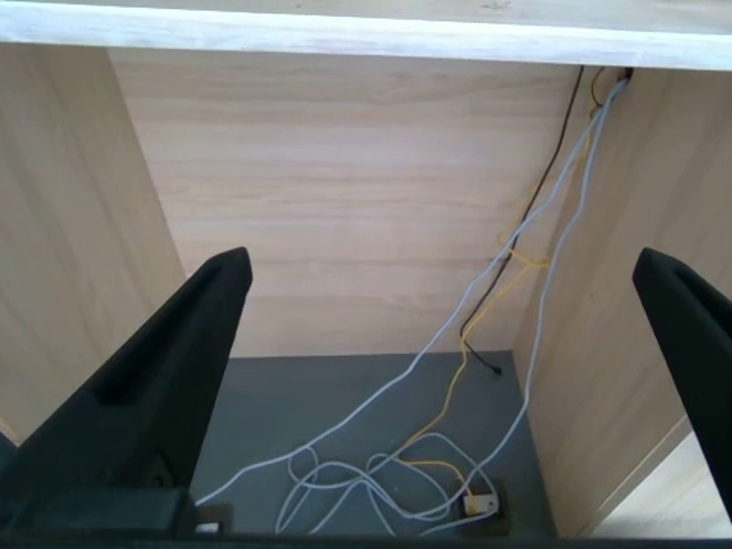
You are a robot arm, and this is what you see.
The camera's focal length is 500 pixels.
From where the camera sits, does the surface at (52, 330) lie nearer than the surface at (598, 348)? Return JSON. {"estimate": true}
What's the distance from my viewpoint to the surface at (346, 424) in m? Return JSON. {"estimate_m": 1.129}
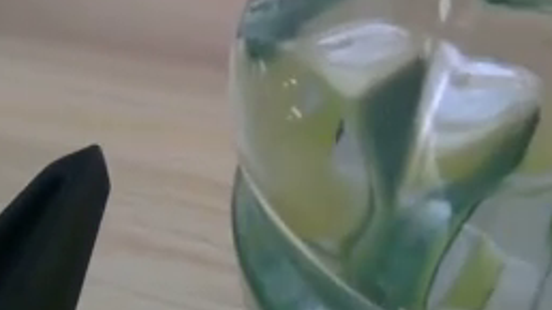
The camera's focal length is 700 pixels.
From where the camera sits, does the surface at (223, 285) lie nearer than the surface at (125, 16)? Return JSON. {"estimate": true}
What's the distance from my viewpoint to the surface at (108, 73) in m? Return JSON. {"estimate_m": 0.397}
